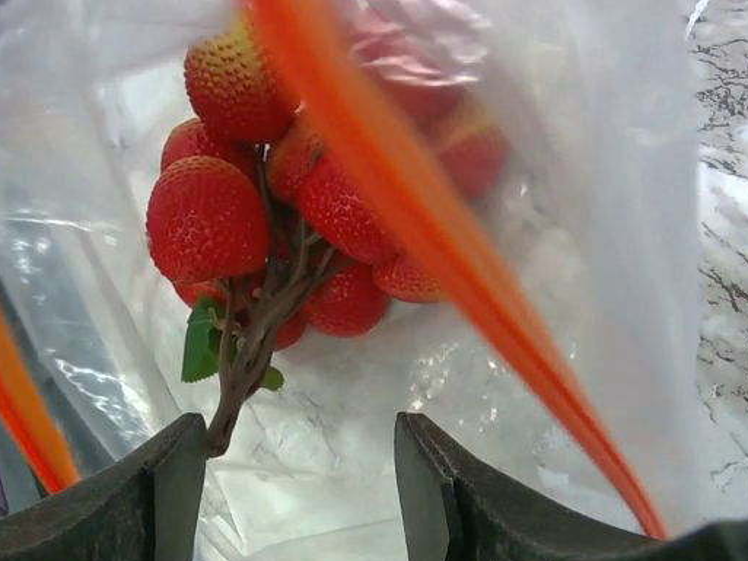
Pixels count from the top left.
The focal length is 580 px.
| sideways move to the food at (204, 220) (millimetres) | 30 left |
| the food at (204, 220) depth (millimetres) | 177 |
